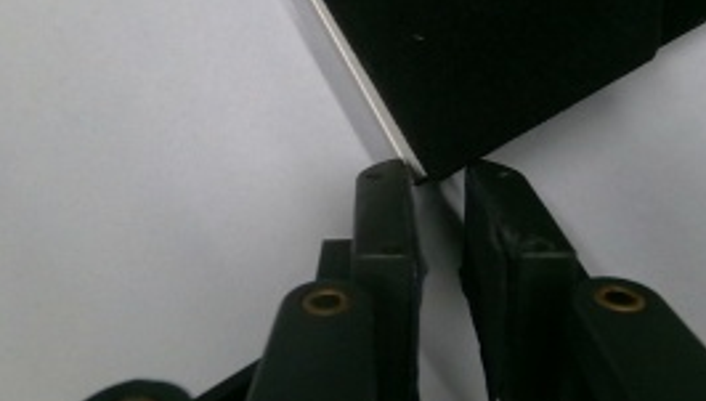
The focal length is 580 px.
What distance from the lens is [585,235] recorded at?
0.357 ft

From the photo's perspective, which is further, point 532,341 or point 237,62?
point 237,62

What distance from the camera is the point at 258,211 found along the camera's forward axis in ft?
0.375

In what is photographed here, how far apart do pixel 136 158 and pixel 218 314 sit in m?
0.035

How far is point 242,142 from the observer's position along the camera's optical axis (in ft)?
0.378

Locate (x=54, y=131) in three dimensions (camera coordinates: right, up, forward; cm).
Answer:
(-6.0, 1.4, 11.8)

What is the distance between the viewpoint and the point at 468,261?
0.288ft

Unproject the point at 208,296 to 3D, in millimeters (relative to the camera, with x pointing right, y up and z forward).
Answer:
(-28, -18, 114)

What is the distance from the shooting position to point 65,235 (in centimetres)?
11.7

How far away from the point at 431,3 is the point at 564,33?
2.5 cm

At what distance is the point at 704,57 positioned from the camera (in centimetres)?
10.9

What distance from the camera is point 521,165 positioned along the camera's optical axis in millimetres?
110

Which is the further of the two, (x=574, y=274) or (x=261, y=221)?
(x=261, y=221)

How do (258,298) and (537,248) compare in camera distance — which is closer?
(537,248)

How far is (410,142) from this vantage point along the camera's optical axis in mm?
92

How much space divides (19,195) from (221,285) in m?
0.045

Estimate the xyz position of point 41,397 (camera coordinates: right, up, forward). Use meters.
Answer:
(-0.059, -0.037, 0.116)

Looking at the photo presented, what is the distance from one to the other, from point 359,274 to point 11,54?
0.310 ft

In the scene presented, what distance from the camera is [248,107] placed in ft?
0.379

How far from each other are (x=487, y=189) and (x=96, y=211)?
0.255 ft
